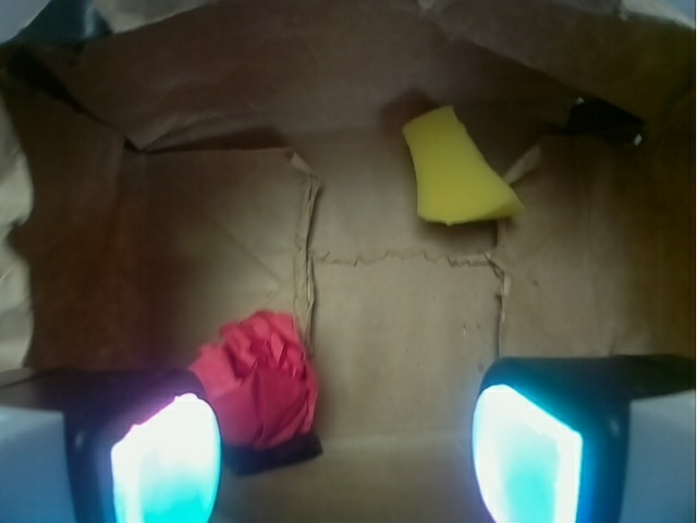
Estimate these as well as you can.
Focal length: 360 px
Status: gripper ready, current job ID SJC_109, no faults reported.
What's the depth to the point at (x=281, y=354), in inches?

Approx. 5.9 inches

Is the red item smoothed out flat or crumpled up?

The red item is crumpled up.

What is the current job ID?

The current job ID is SJC_109.

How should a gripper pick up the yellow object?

Pinch it gently across its narrow part

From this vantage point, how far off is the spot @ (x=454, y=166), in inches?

Approx. 6.6 inches

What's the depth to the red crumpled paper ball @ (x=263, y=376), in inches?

Approx. 5.4 inches

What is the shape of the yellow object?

It is a wedge-like piece with curved sides that flares out towards one end.

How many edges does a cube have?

Twelve edges

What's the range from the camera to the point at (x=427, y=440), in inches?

Approx. 7.2 inches

